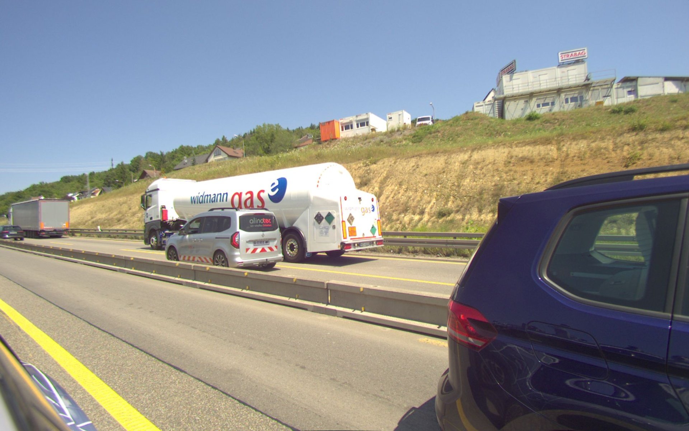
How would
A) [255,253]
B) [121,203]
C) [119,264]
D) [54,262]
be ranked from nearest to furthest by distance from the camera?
[255,253]
[119,264]
[54,262]
[121,203]

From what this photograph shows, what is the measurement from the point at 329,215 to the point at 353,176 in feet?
5.39

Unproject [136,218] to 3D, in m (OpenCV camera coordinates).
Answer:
(-25.17, 0.54, 44.56)

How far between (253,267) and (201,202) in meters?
8.56

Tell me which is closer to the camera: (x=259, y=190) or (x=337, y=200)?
(x=337, y=200)

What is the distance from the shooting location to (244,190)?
14156mm

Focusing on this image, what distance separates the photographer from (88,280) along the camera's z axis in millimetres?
9271

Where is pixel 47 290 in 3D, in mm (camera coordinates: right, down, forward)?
(-6485, 1650, 7961)

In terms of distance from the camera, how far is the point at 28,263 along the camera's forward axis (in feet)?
46.4

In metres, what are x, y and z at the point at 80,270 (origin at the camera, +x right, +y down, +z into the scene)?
(-8.18, 1.72, 11.30)

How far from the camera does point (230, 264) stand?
952 centimetres

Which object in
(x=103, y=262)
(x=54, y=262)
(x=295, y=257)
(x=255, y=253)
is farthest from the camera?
(x=54, y=262)

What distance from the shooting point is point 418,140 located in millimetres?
37732

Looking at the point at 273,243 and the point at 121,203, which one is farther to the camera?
the point at 121,203

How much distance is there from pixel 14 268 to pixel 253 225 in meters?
10.0

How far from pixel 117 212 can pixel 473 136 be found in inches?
1954

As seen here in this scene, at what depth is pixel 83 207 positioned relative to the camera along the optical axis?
70806mm

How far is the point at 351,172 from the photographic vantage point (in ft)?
39.5

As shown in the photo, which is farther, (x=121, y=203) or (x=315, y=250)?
(x=121, y=203)

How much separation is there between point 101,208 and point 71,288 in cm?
6297

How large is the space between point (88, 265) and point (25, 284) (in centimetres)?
390

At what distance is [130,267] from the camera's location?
10424 millimetres

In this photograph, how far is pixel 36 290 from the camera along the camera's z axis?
316 inches
